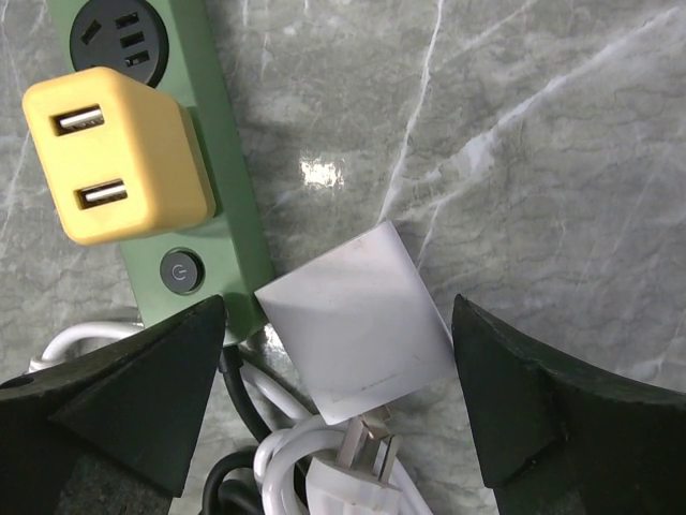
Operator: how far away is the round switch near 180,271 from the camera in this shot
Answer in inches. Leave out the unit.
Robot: 5.9
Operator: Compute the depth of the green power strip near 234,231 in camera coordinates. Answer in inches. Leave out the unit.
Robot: 5.9
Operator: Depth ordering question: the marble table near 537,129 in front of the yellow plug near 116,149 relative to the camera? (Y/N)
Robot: N
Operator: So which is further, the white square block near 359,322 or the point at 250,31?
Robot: point at 250,31
